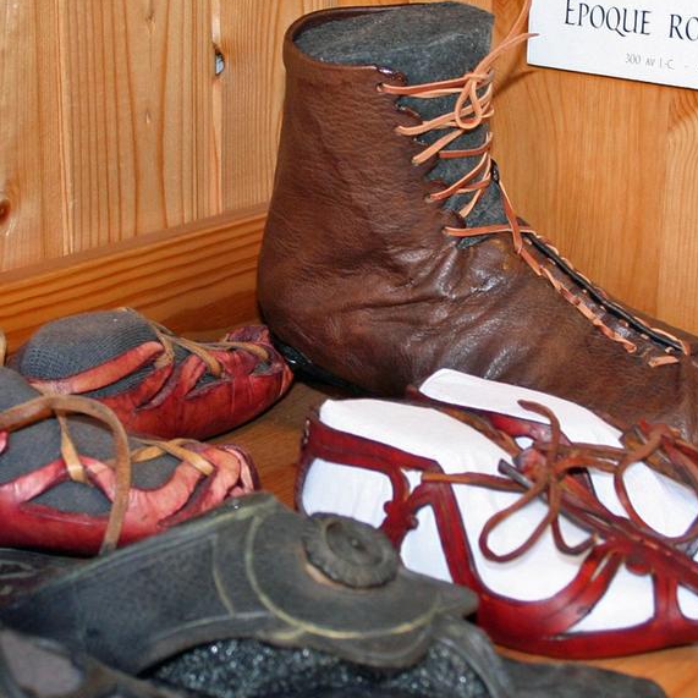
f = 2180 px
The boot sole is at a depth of 46.6 in.
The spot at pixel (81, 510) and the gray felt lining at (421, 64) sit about 11.4 in from each other.
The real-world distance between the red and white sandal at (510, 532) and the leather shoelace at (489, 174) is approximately 10.0 in.
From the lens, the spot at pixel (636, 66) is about 47.4 in away.
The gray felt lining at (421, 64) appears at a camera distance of 43.7 in.
